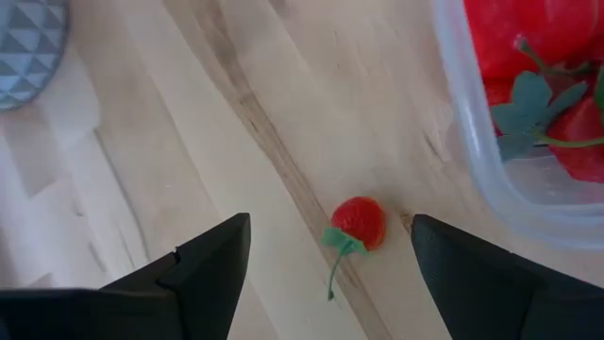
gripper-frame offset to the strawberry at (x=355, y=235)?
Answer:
Right: 0.5 in; down: 0.8 in; forward: 1.0 in.
